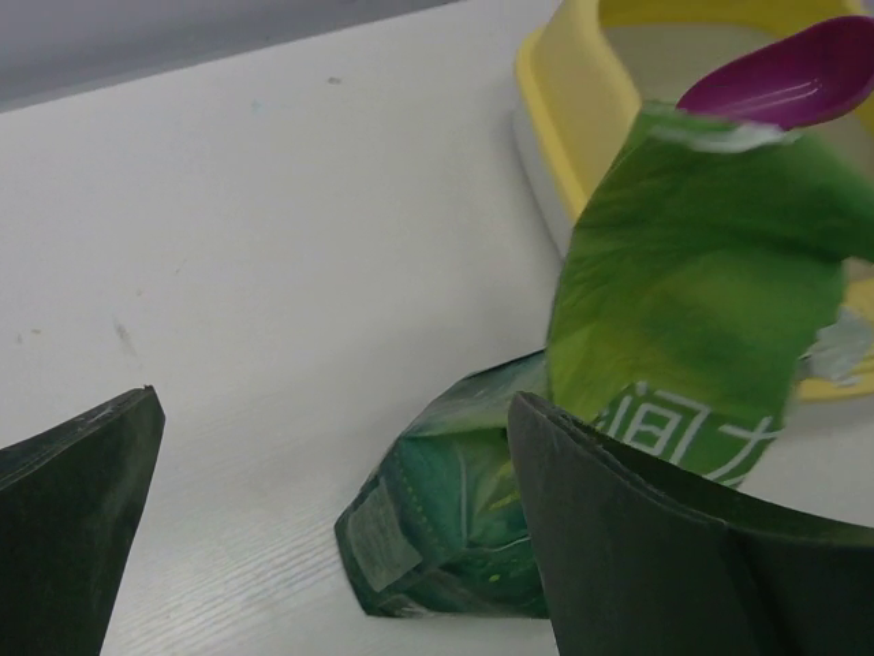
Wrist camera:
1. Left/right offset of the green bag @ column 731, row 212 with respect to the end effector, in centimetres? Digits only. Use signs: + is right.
12
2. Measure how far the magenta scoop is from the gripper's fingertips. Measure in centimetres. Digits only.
41
